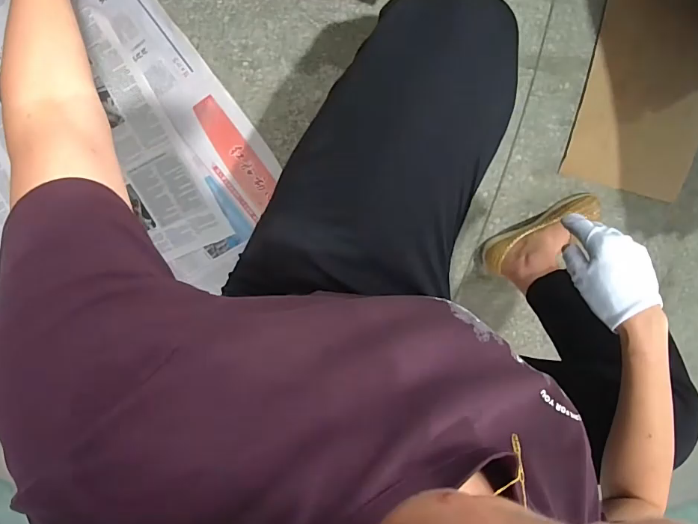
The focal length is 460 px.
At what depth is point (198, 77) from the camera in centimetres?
61.0

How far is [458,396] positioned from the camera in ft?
0.767

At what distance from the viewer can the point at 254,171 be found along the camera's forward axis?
701mm

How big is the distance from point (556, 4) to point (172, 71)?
593mm

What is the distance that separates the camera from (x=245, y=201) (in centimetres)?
73.0

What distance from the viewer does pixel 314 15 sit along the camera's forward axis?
571mm

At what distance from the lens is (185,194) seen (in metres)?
0.717

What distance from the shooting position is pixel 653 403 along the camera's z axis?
1.178 feet

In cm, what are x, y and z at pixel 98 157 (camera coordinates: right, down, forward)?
(-15.3, -6.4, 24.9)

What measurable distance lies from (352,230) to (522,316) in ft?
2.137

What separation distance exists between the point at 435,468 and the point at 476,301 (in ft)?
2.349

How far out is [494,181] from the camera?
738mm

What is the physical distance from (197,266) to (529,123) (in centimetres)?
62.5

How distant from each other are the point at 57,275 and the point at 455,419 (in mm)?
203

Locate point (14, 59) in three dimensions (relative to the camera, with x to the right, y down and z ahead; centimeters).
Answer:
(-24.8, -15.0, 25.2)

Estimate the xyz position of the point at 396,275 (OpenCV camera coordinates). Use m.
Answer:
(0.044, 0.013, 0.420)

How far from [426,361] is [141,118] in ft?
1.977

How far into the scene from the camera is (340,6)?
56.6cm
